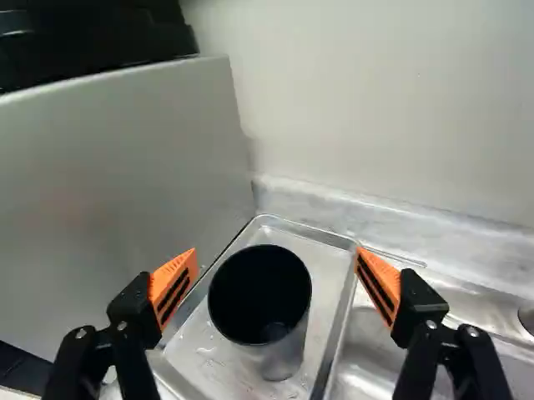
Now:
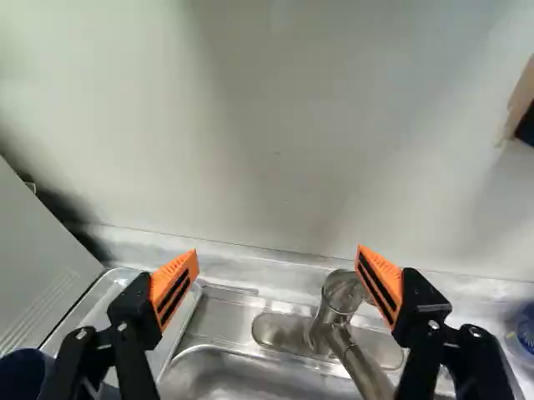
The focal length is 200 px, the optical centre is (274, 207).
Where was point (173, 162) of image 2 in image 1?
[397, 86]
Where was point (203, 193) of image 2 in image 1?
[411, 129]
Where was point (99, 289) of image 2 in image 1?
[250, 231]
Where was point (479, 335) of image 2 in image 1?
on the gripper
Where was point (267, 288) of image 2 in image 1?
[437, 263]
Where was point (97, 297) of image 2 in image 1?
[248, 238]
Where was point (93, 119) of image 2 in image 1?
[322, 36]
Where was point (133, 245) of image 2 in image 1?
[288, 193]
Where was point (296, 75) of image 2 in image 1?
out of view
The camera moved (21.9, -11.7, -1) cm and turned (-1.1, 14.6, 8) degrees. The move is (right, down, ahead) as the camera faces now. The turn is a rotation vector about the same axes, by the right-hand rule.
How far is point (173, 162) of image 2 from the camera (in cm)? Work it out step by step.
Match in image 1: (397, 86)
Lens distortion: small
Without the rotation = (397, 86) rotated by (1.1, -14.6, -8) degrees = (320, 82)
Disparity in x = 320 - 173 = 147 px
Pixels from centre = 320 - 274 = 46 px
Depth = (focal length · move right - pixels from centre · move ahead) / disparity = (200 · 21.9 - 46 · (-1)) / 147 = (4380 - (-46)) / 147 = 4426 / 147 = 30.1 cm
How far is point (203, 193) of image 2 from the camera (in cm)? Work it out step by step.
Match in image 1: (411, 129)
Lens distortion: small
Without the rotation = (411, 129) rotated by (1.1, -14.6, -8) degrees = (336, 121)
Disparity in x = 336 - 203 = 133 px
Pixels from centre = 336 - 274 = 62 px
Depth = (focal length · move right - pixels from centre · move ahead) / disparity = (200 · 21.9 - 62 · (-1)) / 133 = (4380 - (-62)) / 133 = 4442 / 133 = 33.4 cm
